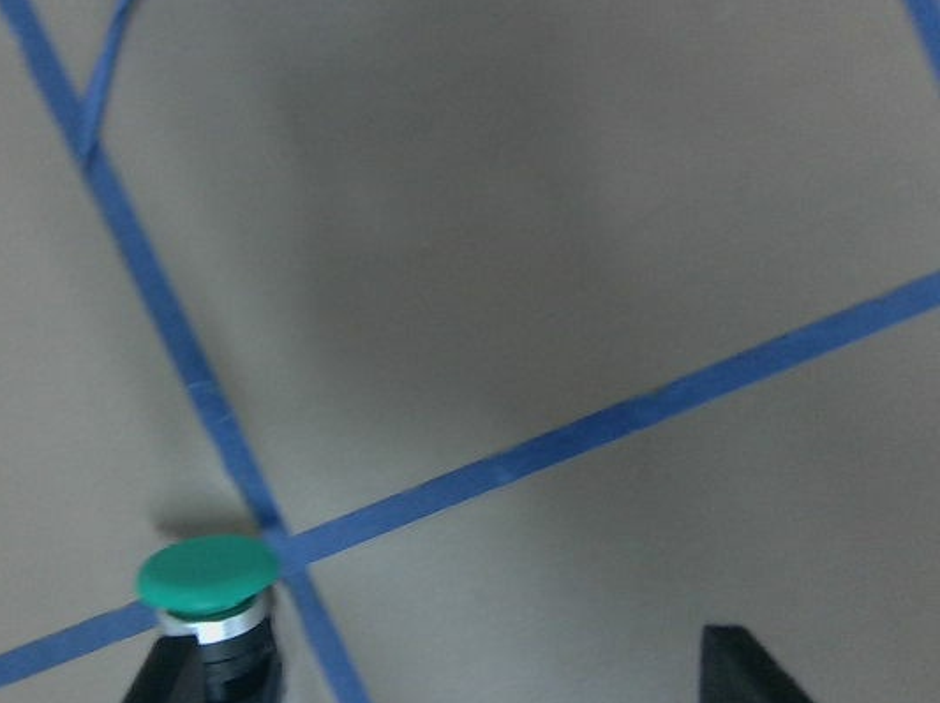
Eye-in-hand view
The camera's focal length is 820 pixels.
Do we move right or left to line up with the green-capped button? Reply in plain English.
To center on the green-capped button, the arm must translate left.
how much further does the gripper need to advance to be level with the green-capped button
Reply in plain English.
Along the tool axis, the green-capped button sits beyond the tool tip by 0.072 m.
